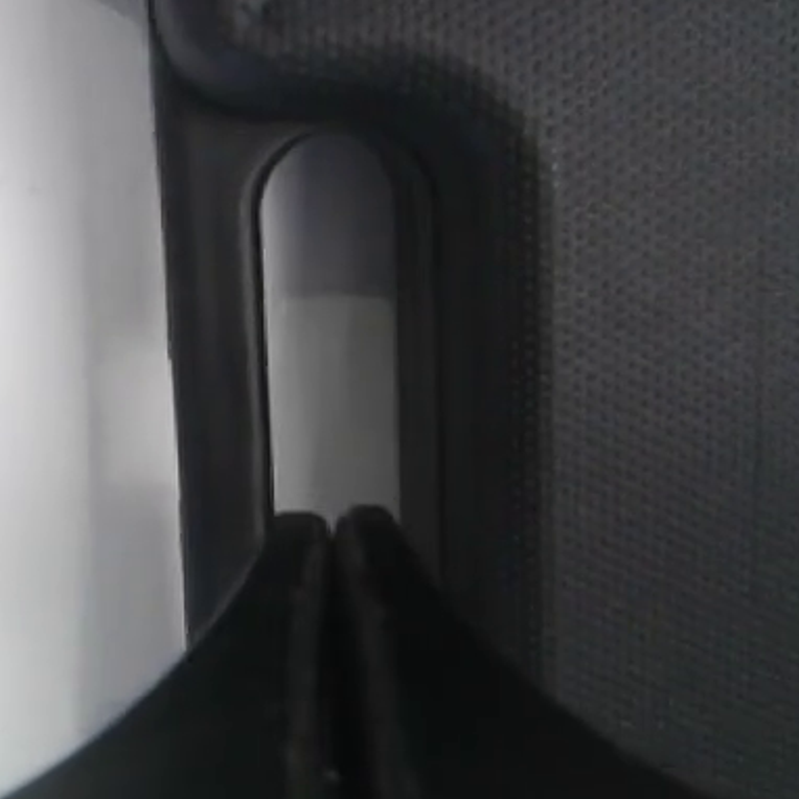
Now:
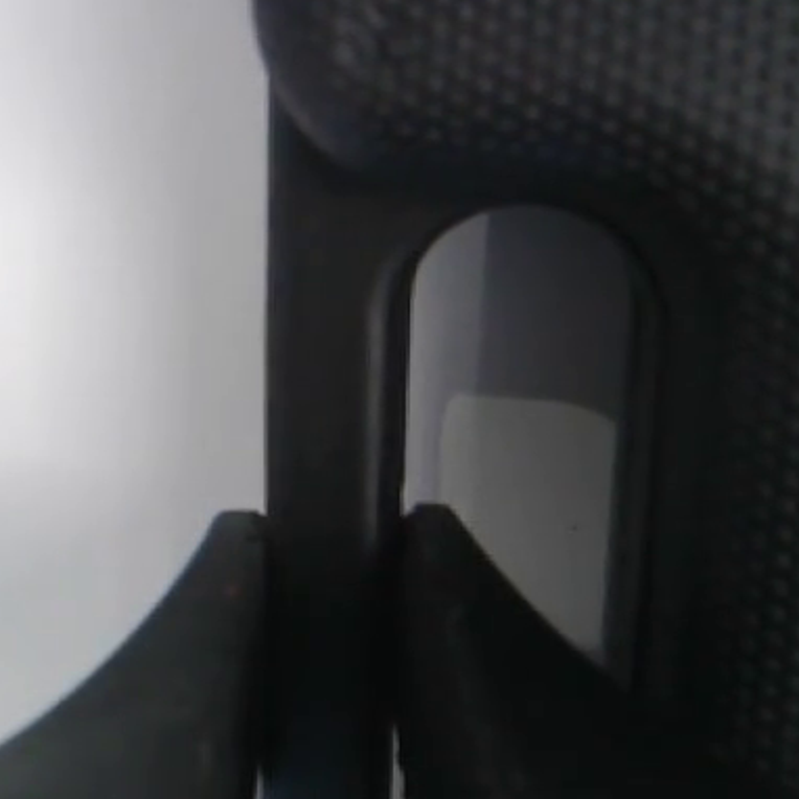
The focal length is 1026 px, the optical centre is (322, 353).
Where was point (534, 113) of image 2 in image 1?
moved
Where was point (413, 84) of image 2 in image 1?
moved
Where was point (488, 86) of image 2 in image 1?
moved
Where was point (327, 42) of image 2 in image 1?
moved
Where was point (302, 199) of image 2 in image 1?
moved
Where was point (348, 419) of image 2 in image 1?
moved
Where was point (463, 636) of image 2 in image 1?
on the gripper
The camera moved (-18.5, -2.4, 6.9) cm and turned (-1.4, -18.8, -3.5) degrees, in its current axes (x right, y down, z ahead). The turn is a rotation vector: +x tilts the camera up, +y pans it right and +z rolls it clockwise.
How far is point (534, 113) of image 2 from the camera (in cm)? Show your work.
In image 1: it moved, so can't triangulate
Depth by eye ≈ 8.9 cm
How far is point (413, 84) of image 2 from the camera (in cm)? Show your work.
In image 1: it moved, so can't triangulate
Depth by eye ≈ 8.9 cm
